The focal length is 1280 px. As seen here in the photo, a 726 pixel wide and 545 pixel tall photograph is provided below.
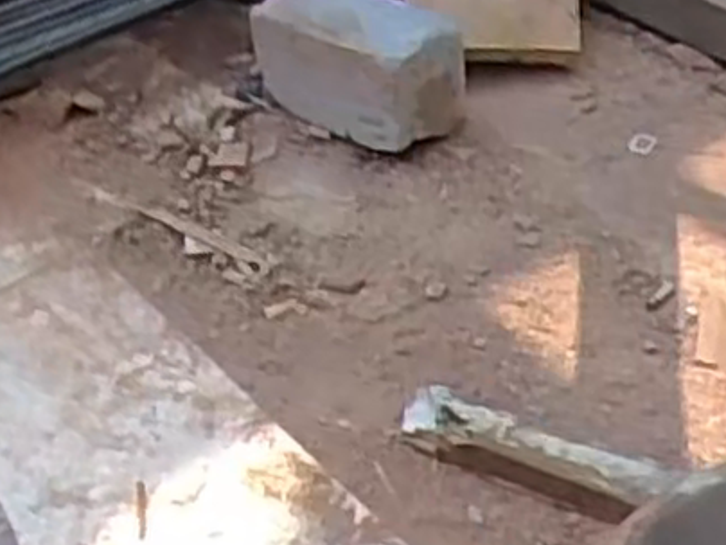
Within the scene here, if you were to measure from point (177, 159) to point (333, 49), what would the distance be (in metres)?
0.167

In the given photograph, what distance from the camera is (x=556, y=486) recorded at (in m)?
0.834

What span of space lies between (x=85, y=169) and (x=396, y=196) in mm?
270

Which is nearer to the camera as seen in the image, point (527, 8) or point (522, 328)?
point (522, 328)

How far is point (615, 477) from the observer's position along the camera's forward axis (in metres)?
0.824

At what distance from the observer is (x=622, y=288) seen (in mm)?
1001

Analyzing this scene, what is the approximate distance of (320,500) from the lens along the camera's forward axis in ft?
2.808

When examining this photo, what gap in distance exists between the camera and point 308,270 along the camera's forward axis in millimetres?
1019

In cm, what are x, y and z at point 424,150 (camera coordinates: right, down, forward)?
(5.4, -10.7, 112.0)

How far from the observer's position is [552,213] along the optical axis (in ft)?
3.485

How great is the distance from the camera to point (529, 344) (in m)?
0.955

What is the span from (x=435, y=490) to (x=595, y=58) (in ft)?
1.669

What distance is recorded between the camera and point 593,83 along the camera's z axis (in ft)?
3.823

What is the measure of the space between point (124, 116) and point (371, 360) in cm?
36.9

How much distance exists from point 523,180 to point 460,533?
0.362 m

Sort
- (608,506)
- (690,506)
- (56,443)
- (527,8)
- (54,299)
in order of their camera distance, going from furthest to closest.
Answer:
1. (527,8)
2. (54,299)
3. (56,443)
4. (608,506)
5. (690,506)

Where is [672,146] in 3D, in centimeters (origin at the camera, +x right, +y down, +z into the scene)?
(27.3, -11.1, 111.6)

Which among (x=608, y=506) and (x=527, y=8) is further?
(x=527, y=8)

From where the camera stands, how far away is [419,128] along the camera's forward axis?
1104 millimetres

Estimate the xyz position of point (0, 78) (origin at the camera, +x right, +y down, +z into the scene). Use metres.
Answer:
(-0.326, -0.175, 1.172)

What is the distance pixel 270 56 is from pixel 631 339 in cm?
40.5

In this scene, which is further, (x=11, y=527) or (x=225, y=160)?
(x=225, y=160)

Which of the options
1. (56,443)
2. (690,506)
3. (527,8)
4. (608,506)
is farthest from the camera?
(527,8)
